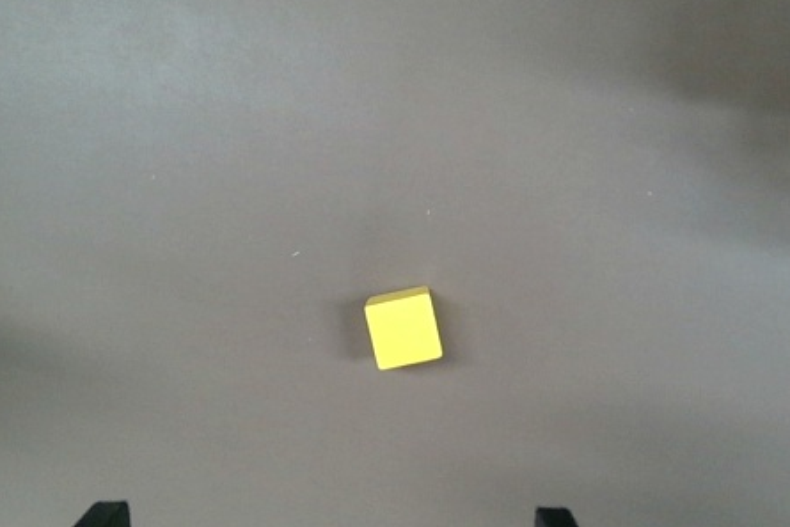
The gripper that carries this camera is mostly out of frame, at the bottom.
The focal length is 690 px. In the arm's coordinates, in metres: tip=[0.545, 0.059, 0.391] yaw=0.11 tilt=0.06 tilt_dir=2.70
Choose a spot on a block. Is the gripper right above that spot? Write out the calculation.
Block: at (403, 330)
Spot straight below the gripper: (390, 315)
Gap right in the image ≈ 0.010 m
Gap up in the image ≈ -0.011 m
Image right, in the arm's axes = (cos(yaw), sin(yaw)) = (cos(0.11), sin(0.11)) = (0.994, 0.110)
Image up, in the arm's axes = (-sin(yaw), cos(yaw)) = (-0.110, 0.994)
Move = gap right × image right + gap up × image up = 0.010 × (0.994, 0.110) + (-0.011) × (-0.110, 0.994) = (0.011, -0.010) m
Goal = tip + move = (0.545, 0.059) + (0.011, -0.010) = (0.556, 0.049) m
Distance to move = √(0.011² + (-0.010)²) = 0.015 m
Lined up (within 0.02 m)? 0.015 < 0.02, so yes
